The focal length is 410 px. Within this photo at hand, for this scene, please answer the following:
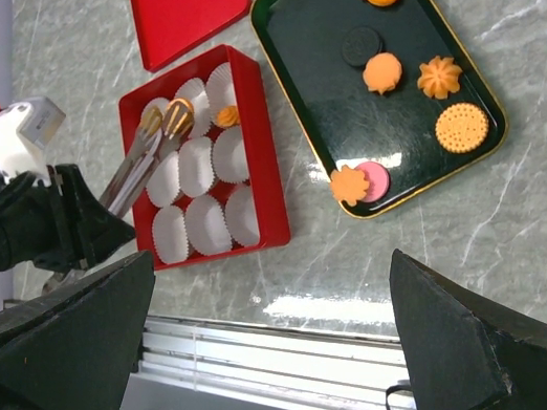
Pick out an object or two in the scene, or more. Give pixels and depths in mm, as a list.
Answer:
- black gold-rimmed tray (318, 87): 491 mm

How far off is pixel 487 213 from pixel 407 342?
32.1 centimetres

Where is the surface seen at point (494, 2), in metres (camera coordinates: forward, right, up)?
(0.400, 0.218, 0.200)

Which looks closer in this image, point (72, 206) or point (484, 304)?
point (484, 304)

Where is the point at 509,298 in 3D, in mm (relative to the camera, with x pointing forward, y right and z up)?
(383, 226, -89)

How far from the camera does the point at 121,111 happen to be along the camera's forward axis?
1.916 ft

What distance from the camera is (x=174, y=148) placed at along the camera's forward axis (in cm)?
52.2

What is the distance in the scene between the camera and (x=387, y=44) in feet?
1.476

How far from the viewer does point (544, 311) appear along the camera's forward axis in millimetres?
368

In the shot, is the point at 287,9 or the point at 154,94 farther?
the point at 154,94

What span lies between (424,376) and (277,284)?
0.410 metres

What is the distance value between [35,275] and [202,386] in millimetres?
438

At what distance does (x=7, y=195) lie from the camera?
1.080 feet

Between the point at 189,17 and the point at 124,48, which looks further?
the point at 124,48

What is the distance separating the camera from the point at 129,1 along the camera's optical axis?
2.207 ft

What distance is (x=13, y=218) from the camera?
0.334 m

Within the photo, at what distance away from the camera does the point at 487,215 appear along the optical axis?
39.5 cm

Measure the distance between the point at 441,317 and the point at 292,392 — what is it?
447 millimetres
